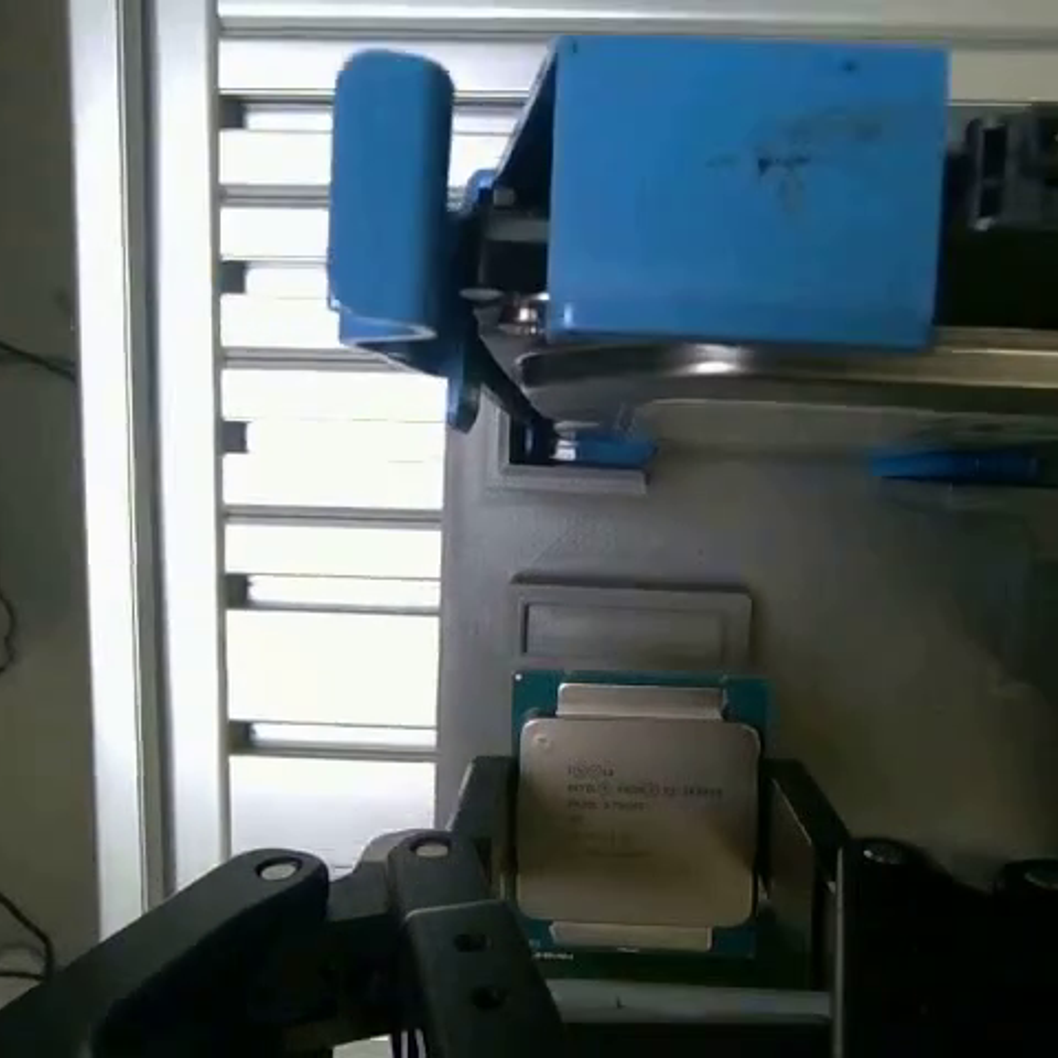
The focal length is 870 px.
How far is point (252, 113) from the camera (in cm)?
21.5
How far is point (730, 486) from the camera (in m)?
0.211
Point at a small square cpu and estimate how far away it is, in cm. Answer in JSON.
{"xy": [640, 770], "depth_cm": 13.7}
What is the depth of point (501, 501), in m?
0.214
